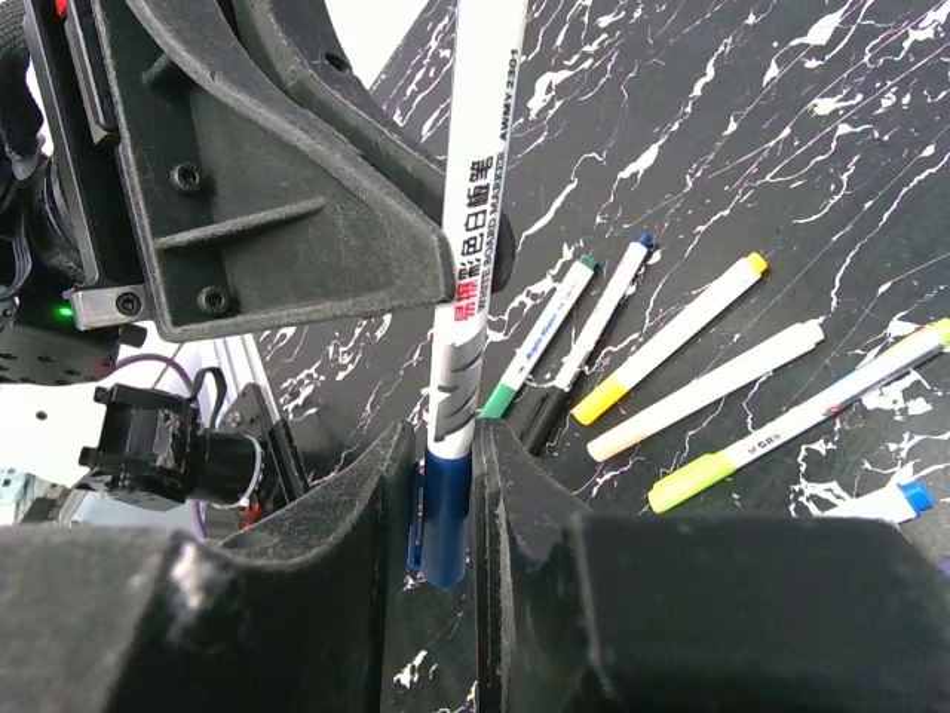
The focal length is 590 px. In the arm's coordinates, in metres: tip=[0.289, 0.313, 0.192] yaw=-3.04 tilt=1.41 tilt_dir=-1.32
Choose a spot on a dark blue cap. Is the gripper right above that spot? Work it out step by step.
Dark blue cap: pixel (444, 513)
Going straight down, the gripper lands at: (699, 527)
Error right in the picture ≈ 0.005 m (measured parallel to the ground, though from here the point appears left of the landing spot)
Error up in the picture ≈ -0.024 m (measured parallel to the ground, though from here the point appears above the landing spot)
Picture right, in the arm's axes = (cos(yaw), sin(yaw)) = (cos(-3.04), sin(-3.04)) = (-0.995, -0.101)
Picture up, in the arm's axes = (-sin(yaw), cos(yaw)) = (0.101, -0.995)
Move = error right * picture right + error up * picture up = 0.005 * (-0.995, -0.101) + (-0.024) * (0.101, -0.995) = (-0.007, 0.023) m
Goal = tip + move = (0.289, 0.313) + (-0.007, 0.023) = (0.282, 0.336) m
Length of the move = sqrt((-0.007)^2 + 0.023^2) = 0.024 m
Lined up (within 0.02 m)? 0.024 >= 0.02, so no
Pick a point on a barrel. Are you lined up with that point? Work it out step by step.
Barrel: pixel (478, 223)
Going straight down, the gripper lands at: (699, 527)
Error right in the picture ≈ 0.046 m (measured parallel to the ground, though from here the point appears left of the landing spot)
Error up in the picture ≈ 0.014 m
Picture right, in the arm's axes = (cos(yaw), sin(yaw)) = (cos(-3.04), sin(-3.04)) = (-0.995, -0.101)
Picture up, in the arm's axes = (-sin(yaw), cos(yaw)) = (0.101, -0.995)
Move = error right * picture right + error up * picture up = 0.046 * (-0.995, -0.101) + 0.014 * (0.101, -0.995) = (-0.044, -0.019) m
Goal = tip + move = (0.289, 0.313) + (-0.044, -0.019) = (0.245, 0.294) m
Length of the move = sqrt((-0.044)^2 + (-0.019)^2) = 0.048 m
Lined up (within 0.02 m)? 0.048 >= 0.02, so no
